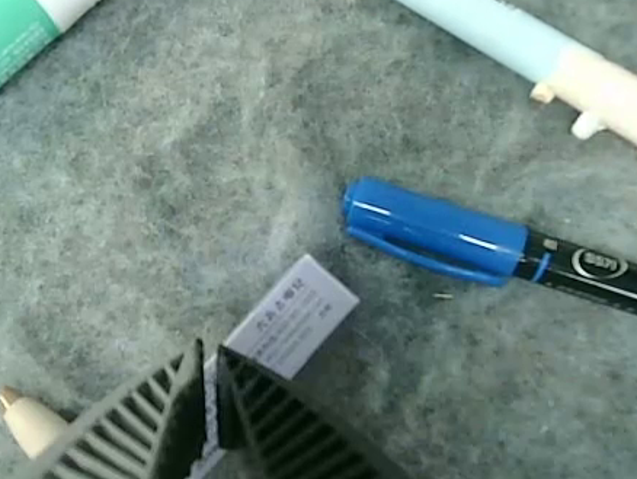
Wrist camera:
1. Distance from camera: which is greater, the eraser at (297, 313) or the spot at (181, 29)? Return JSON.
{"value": "spot at (181, 29)"}
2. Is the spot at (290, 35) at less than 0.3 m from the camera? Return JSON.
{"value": true}
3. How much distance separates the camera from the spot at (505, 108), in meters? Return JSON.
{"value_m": 0.175}
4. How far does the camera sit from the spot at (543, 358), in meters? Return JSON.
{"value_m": 0.156}
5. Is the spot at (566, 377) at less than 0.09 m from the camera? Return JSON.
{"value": false}
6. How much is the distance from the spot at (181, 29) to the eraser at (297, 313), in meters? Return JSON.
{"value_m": 0.094}
